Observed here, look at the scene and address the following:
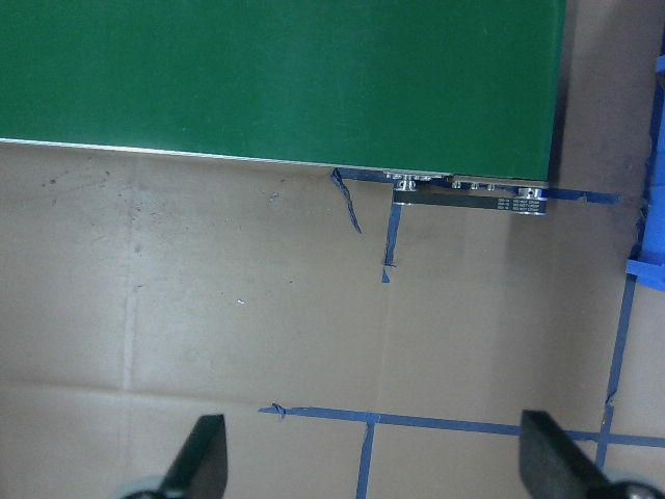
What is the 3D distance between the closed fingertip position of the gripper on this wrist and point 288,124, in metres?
0.283

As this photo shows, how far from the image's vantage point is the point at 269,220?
0.466m

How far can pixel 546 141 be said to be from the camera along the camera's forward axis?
1.284 feet

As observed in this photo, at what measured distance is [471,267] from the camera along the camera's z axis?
0.471 metres

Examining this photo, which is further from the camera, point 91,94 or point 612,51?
point 612,51

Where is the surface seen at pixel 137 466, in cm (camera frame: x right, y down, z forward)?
(-20.0, 22.1, 49.0)

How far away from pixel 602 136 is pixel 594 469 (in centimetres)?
42.8

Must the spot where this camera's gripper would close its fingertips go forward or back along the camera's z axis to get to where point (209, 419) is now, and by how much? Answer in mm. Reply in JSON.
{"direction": "back", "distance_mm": 18}

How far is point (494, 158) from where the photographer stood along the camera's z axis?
1.286ft

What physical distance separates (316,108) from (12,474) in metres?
0.478

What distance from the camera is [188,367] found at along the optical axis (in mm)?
481

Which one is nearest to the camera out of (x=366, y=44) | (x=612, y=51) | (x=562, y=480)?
(x=562, y=480)

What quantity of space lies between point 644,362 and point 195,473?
50.5 cm

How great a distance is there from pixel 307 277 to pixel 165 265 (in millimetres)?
138

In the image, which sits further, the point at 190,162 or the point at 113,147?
the point at 190,162

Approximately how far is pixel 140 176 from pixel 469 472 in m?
0.439

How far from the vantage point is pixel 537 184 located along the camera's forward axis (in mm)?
391

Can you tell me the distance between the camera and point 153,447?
48.9cm

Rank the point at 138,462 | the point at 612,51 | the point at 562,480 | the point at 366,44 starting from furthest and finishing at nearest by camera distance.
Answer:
1. the point at 138,462
2. the point at 612,51
3. the point at 366,44
4. the point at 562,480

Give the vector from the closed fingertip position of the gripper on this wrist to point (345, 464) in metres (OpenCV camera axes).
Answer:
(-0.001, 0.160, 0.330)

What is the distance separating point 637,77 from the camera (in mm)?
454

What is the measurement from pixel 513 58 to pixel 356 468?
0.407 metres

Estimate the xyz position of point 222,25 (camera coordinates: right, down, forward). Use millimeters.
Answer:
(-89, -178, 383)

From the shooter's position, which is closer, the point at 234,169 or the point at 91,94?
the point at 91,94

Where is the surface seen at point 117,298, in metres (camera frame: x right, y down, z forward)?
(-0.212, 0.048, 0.474)

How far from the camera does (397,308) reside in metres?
0.475

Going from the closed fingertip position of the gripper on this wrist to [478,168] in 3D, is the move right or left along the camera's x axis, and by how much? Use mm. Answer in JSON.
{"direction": "right", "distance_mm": 105}
